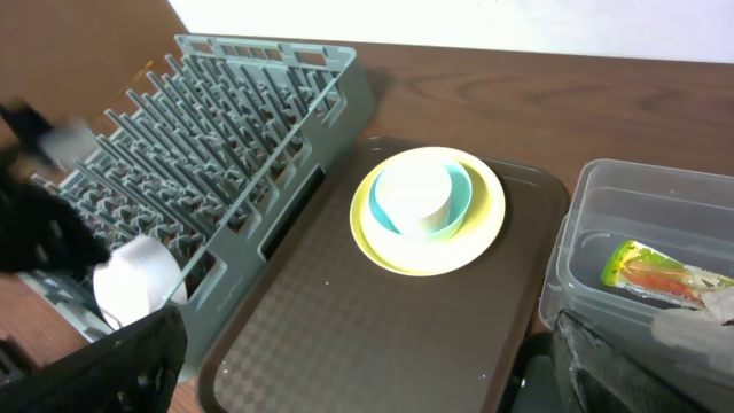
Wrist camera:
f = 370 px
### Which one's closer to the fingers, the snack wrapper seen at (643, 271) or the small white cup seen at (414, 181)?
The small white cup

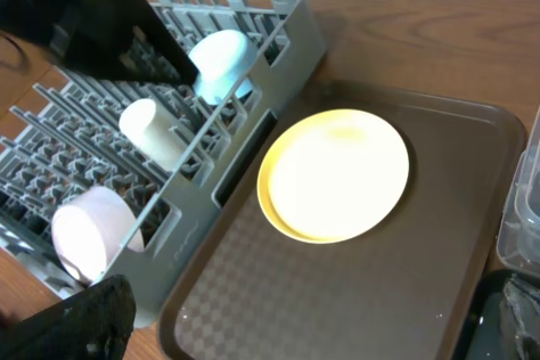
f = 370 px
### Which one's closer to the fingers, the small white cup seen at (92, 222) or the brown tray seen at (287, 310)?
The brown tray

